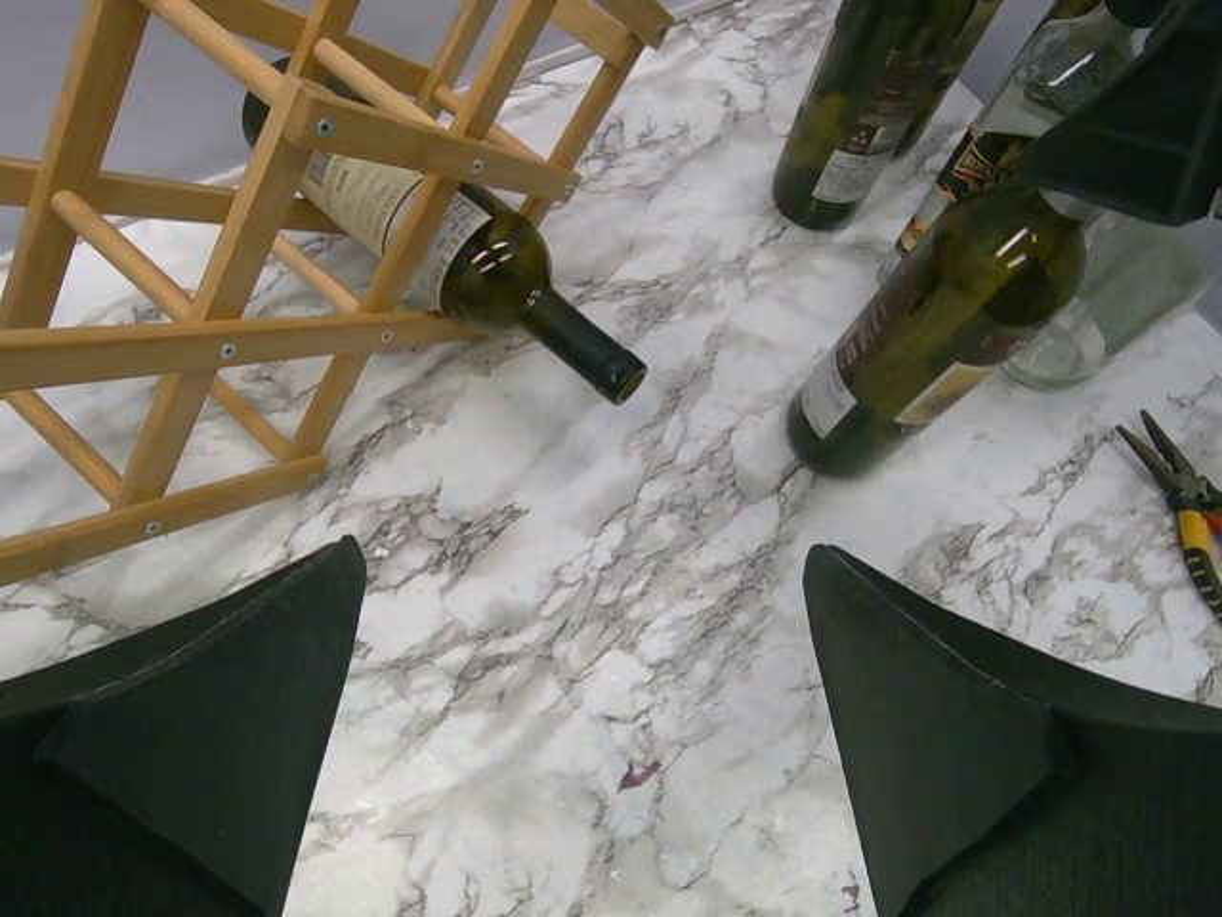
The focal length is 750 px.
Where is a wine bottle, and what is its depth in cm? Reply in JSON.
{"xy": [884, 52], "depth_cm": 44.6}
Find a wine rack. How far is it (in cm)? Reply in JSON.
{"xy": [65, 191], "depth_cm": 33.6}
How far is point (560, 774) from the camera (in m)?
0.415
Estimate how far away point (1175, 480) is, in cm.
52.2
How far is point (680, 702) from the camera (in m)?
0.438
